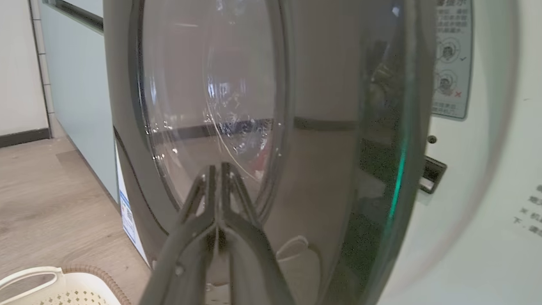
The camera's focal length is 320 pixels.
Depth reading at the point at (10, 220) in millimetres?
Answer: Approx. 657 millimeters.
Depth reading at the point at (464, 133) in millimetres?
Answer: Approx. 180 millimeters.
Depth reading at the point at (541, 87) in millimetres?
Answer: Approx. 150 millimeters.
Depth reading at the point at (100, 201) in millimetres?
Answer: Approx. 791 millimeters.
